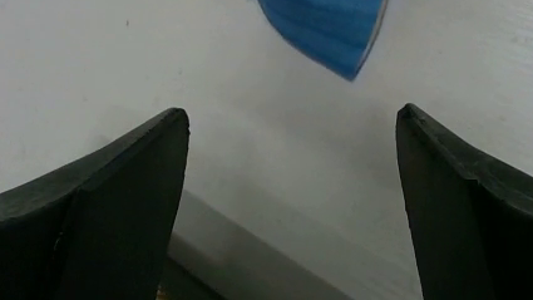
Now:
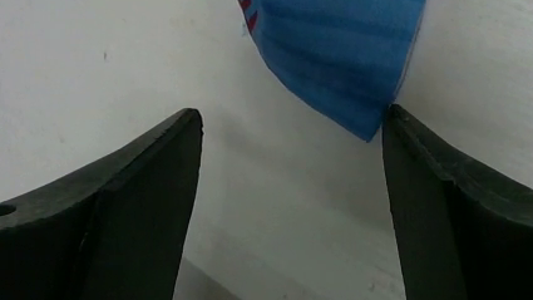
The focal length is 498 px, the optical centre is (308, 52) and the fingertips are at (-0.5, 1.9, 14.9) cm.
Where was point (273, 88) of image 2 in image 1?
[271, 40]
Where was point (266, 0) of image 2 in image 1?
out of view
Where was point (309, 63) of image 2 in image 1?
[303, 8]
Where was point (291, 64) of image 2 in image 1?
[288, 11]
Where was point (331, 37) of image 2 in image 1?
out of view
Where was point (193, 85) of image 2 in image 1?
[203, 45]
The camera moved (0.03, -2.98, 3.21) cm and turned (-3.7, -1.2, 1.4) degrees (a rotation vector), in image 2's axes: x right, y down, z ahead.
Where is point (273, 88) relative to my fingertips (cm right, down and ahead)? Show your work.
In image 1: (271, 40)
Lens distortion: small
Corrected for the turn = (271, 40) rotated by (3.7, 1.2, -1.4) degrees = (281, 9)
Disparity in y = 9 - 88 = -79 px
Pixels from centre = 9 - 52 = -43 px
Depth = (focal length * move down - pixels from centre * move ahead) / disparity = (498 * (-2.98) - (-43) * 3.21) / (-79) = (-1484.04 - (-138.03)) / (-79) = -1346.01 / (-79) = 17.0 cm
Right of the camera = (x - centre x) * depth / focal length = (273 - 308) * 17.0 / 498 = -1.2 cm
Down from the camera = (y - centre y) * depth / focal length = (88 - 52) * 17.0 / 498 = 1.2 cm
From the fingertips = (right, down, depth) - fingertips = (-1.2, 1.2, 17.0) - (-0.5, 1.9, 14.9) = (-0.7, -0.7, 2.1) cm
Would the fingertips close on that exact spot? no
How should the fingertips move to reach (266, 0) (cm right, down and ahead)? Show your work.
In image 1: out of view, so can't triangulate
Depth: about 15.7 cm
Right of the camera = (x - centre x) * depth / focal length = (266 - 308) * 15.7 / 498 = -1.3 cm
Down from the camera = (y - centre y) * depth / focal length = (0 - 52) * 15.7 / 498 = -1.6 cm
From the fingertips = (right, down, depth) - fingertips = (-1.3, -1.6, 15.7) - (-0.5, 1.9, 14.9) = (-0.8, -3.5, 0.8) cm
Would the fingertips close on that exact spot? no
